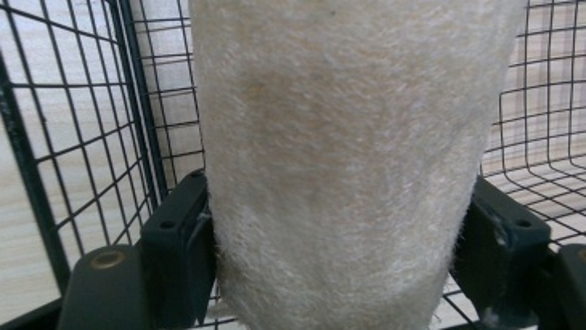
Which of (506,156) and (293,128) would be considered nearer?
(293,128)

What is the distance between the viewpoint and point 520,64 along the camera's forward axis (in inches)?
6.57

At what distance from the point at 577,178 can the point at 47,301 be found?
26.9 centimetres

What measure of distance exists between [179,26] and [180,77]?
1.9 centimetres

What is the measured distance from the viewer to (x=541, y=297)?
65 millimetres

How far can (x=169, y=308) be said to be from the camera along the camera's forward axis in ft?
0.231

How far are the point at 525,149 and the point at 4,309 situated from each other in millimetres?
253

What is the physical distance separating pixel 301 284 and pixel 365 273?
0.012m

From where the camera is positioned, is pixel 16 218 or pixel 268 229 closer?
pixel 268 229

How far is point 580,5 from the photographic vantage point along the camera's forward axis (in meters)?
0.167

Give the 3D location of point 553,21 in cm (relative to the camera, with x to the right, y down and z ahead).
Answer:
(12.5, -6.9, 16.6)

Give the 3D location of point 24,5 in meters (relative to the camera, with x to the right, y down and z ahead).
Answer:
(-0.095, -0.057, 0.124)

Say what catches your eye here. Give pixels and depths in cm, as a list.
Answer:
- fuzzy cream roll [349,159]: 5.1 cm

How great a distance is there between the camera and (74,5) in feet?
0.415

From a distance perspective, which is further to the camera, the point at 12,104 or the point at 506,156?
the point at 506,156

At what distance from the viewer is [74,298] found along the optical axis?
0.054 meters

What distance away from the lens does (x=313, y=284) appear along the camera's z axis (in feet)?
0.208

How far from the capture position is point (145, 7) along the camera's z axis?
130mm
